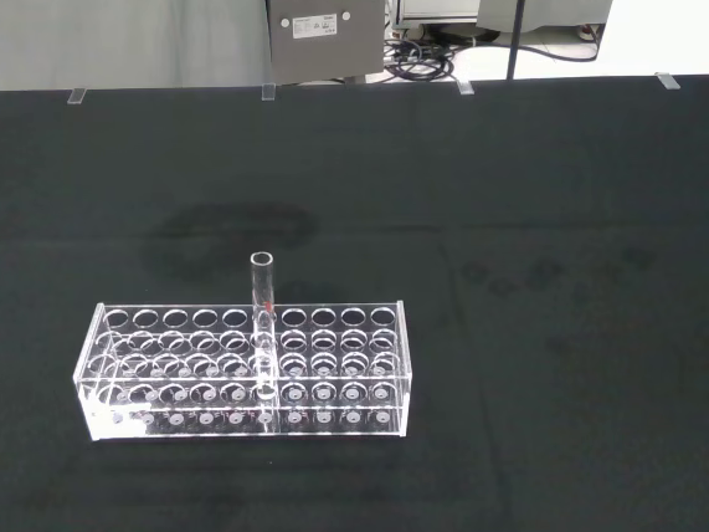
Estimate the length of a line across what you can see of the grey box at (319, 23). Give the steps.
Physical size: about 30.2 cm
Edge pixels: (270, 23), (383, 23)
Size in the image = 383 - 270 = 113 px
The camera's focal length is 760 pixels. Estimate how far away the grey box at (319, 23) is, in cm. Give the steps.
Depth = focal length * physical size / size in the image = 760 * 30.2 / 113 = 203.1 cm
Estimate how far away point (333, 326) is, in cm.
61.2
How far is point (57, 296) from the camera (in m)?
0.728
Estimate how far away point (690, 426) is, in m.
0.617
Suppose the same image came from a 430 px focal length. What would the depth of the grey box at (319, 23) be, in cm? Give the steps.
Depth = focal length * physical size / size in the image = 430 * 30.2 / 113 = 114.9 cm
